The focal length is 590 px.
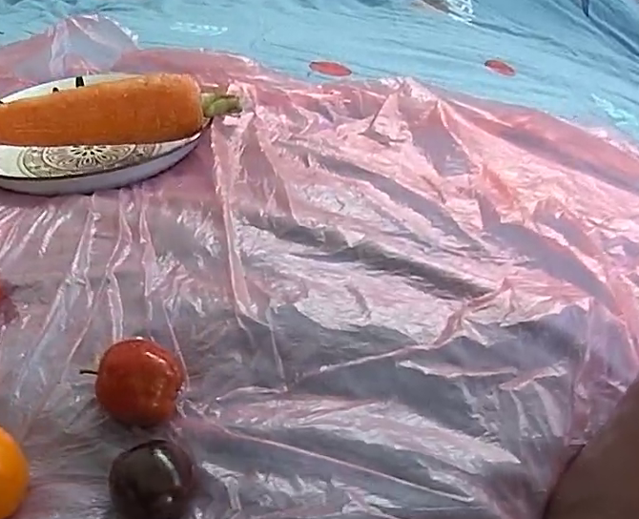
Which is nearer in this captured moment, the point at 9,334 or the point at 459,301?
the point at 9,334

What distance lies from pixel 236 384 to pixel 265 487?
0.047 m

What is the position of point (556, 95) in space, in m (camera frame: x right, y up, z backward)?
(0.293, 0.203, -0.648)

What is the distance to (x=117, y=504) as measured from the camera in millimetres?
175

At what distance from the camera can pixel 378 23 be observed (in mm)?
797

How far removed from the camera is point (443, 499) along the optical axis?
0.633 feet

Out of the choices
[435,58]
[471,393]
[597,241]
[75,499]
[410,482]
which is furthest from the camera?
[435,58]

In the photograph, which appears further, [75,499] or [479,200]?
[479,200]

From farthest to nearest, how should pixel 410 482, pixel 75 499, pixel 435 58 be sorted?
pixel 435 58 > pixel 410 482 > pixel 75 499

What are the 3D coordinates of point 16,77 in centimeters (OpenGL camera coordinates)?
(-26.8, 18.6, -48.8)

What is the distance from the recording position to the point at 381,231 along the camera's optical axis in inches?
12.27

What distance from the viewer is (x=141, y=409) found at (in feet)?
0.644

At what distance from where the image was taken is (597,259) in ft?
0.999

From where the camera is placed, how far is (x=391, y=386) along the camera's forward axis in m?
0.227

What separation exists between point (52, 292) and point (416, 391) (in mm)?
169

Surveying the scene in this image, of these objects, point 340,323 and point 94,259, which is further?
point 94,259

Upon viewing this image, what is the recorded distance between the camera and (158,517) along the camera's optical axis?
0.561 feet

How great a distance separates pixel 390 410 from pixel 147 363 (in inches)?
3.68

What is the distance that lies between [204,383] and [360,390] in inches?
2.40

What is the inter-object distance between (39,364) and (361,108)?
33.7 centimetres

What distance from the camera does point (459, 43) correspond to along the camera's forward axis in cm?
76.9

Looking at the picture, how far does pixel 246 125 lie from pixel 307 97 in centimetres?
7.1

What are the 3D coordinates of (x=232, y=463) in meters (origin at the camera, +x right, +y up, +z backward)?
(-0.029, -0.071, -0.194)
